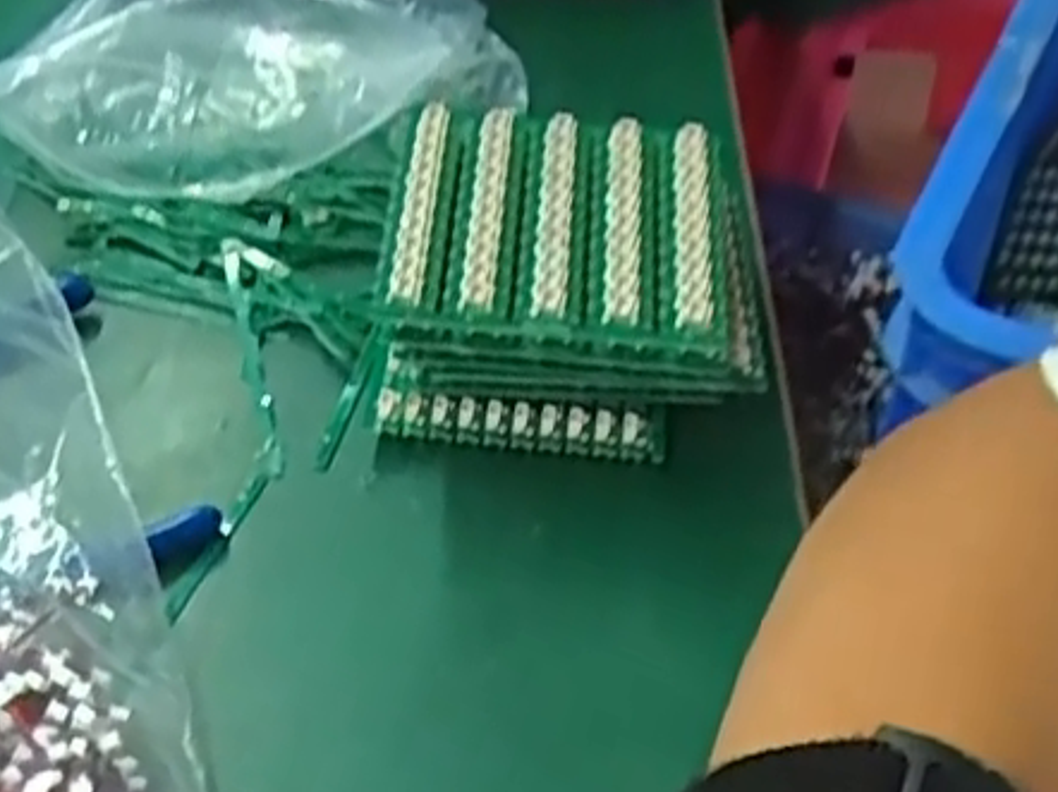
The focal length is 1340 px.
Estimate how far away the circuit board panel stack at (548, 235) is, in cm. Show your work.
Endpoints: (375, 289), (757, 289)
Real size ≈ 10.7 cm
Size in the image = 757 − 375 = 382 px
Distance = focal length × real size / size in the image = 1340 × 10.7 / 382 = 37.5 cm
